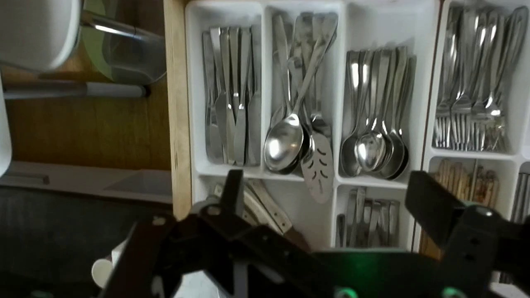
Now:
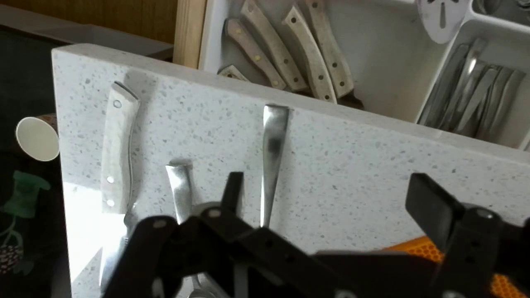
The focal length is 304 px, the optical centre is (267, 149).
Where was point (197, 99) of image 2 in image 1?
hidden
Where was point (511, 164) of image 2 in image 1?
hidden
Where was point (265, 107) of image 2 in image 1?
hidden
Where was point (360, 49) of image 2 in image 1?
[290, 201]
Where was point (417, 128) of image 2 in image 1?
hidden
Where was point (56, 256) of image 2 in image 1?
out of view
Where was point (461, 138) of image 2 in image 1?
hidden
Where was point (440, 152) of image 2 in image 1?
hidden
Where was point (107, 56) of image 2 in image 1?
hidden
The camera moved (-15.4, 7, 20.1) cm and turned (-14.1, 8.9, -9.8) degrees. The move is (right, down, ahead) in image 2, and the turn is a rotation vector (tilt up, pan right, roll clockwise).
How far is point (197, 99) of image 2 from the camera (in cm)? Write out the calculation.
In image 1: hidden, so can't triangulate
Estimated depth ≈ 22.5 cm
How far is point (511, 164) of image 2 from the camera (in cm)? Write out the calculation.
In image 1: hidden, so can't triangulate
Estimated depth ≈ 22.3 cm
